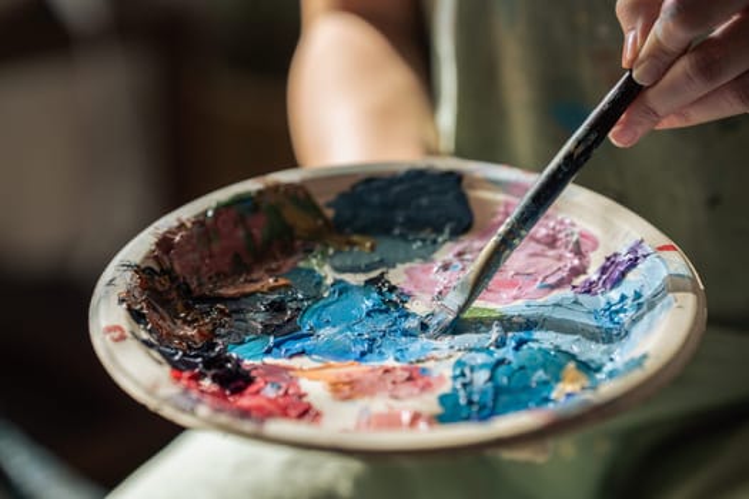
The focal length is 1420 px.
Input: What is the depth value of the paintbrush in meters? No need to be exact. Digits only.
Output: 0.59
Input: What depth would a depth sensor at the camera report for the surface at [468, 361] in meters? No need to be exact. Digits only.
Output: 0.55
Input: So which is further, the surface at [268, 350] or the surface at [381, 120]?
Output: surface at [381, 120]
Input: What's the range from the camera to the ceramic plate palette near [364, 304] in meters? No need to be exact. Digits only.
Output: 0.61
